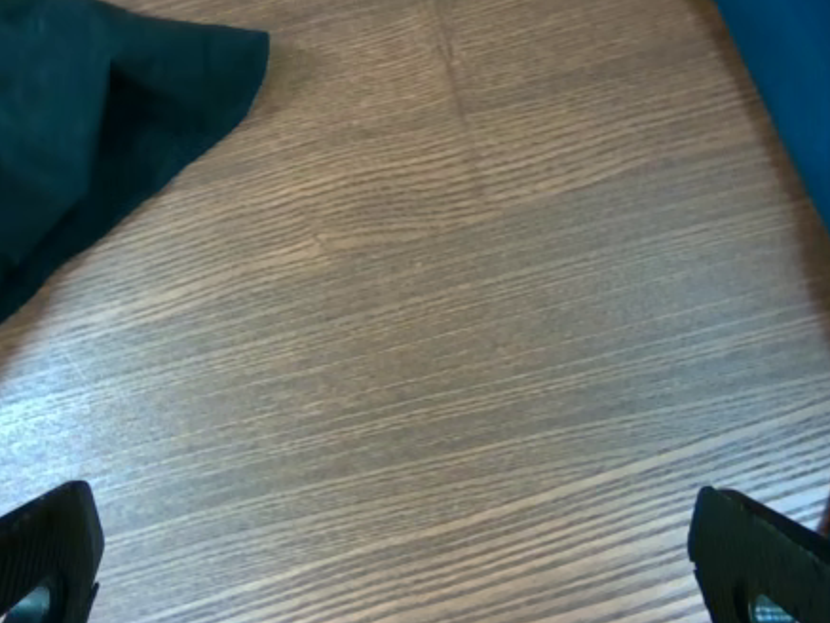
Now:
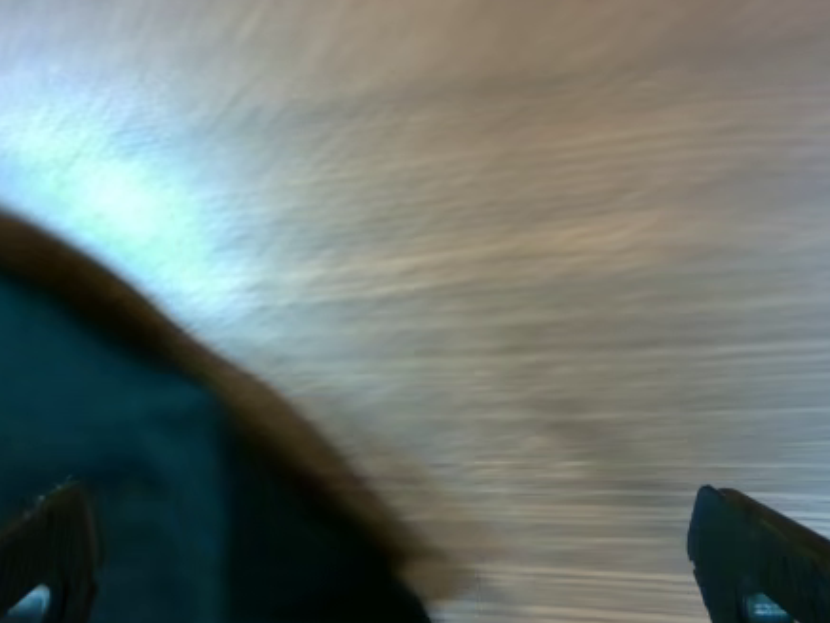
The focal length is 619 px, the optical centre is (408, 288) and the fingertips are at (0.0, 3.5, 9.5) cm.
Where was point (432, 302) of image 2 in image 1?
[201, 314]
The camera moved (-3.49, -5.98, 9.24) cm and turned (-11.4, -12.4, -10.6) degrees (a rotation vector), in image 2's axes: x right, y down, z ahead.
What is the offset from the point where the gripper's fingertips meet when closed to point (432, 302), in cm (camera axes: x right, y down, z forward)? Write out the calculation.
Match in image 1: (201, 314)
Lens distortion: small
With the camera's turn undone = (201, 314) rotated by (11.4, 12.4, 10.6) degrees = (350, 166)
Disparity in y = 166 − 302 = -136 px
Pixels from centre = 166 − 288 = -122 px
Depth = (focal length × move down − pixels from centre × move ahead) ÷ disparity = (619 × (-5.98) − (-122) × 9.24) ÷ (-136) = (-3701.62 − (-1127.28)) ÷ (-136) = -2574.34 ÷ (-136) = 18.9 cm
Right of the camera = (x − centre x) × depth ÷ focal length = (432 − 408) × 18.9 ÷ 619 = 0.7 cm
Down from the camera = (y − centre y) × depth ÷ focal length = (302 − 288) × 18.9 ÷ 619 = 0.4 cm
Offset = (right, down, depth) − fingertips = (0.7, 0.4, 18.9) − (0.0, 3.5, 9.5) = (0.7, -3.1, 9.4) cm
Between the fingers? no
